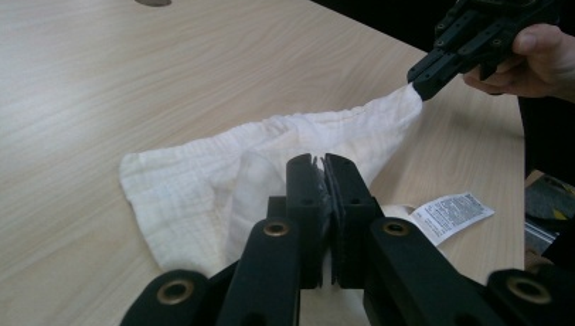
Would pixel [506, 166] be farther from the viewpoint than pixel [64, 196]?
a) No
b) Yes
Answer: b
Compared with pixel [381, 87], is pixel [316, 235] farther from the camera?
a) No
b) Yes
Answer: a
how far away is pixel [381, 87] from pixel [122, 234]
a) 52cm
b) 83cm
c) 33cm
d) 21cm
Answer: c
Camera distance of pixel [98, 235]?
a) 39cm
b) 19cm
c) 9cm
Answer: b
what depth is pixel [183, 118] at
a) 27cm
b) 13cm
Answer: a
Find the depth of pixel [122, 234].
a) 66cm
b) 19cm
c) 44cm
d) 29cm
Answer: b
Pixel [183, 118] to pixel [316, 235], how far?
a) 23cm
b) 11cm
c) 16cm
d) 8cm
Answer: a
